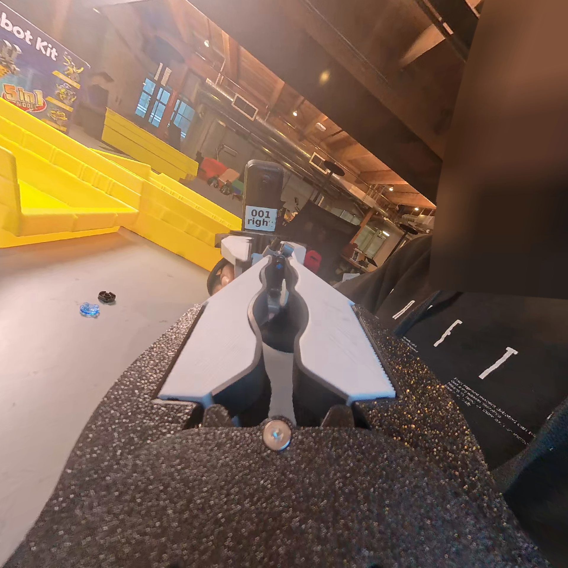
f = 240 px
distance from camera to the desk near x=77, y=369 - 18.4 cm
the spot at x=315, y=272 distance from lens - 129.8 cm
the spot at x=192, y=32 depth from viewpoint - 418.2 cm
more remote of the spot at x=420, y=32 and the spot at x=543, y=540 - The spot at x=420, y=32
camera-to-spot at x=165, y=163 distance - 86.0 cm
